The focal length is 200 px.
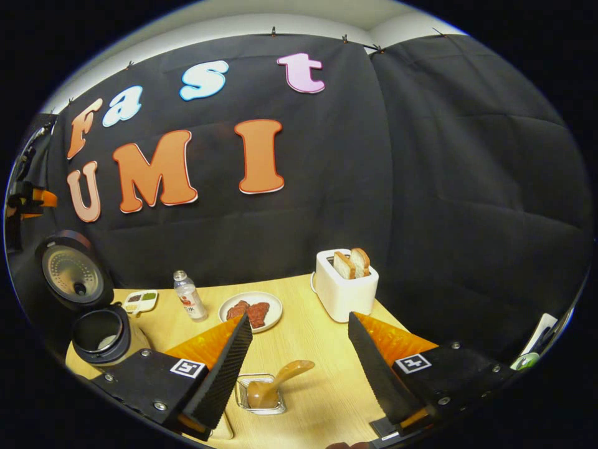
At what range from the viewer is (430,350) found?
0.207 feet

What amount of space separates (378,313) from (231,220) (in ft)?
2.021

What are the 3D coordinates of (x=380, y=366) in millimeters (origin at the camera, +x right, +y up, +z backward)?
(42, -81, -69)

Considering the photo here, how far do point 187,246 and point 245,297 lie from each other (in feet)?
1.070

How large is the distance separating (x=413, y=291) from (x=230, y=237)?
826 mm

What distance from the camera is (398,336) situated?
0.305 feet

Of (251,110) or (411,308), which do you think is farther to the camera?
(411,308)

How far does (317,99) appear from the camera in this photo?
635 millimetres

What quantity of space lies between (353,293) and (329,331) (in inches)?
5.79

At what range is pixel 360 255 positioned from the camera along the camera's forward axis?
1.559ft

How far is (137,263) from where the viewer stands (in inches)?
25.83

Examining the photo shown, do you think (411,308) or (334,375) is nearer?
(334,375)

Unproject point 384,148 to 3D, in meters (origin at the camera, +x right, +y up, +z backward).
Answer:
(0.373, 0.375, -0.751)

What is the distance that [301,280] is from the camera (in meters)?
0.745

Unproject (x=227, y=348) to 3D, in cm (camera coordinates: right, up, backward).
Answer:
(-4.1, -8.1, -8.8)

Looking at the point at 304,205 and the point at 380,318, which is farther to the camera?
the point at 304,205

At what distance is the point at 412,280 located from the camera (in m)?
0.740

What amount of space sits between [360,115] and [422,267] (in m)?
0.763

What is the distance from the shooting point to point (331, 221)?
79.9 centimetres

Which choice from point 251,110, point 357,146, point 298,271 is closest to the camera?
point 251,110

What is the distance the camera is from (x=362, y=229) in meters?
0.840

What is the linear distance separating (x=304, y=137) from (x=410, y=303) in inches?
36.21

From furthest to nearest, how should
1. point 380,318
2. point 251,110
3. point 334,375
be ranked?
point 251,110 > point 380,318 > point 334,375
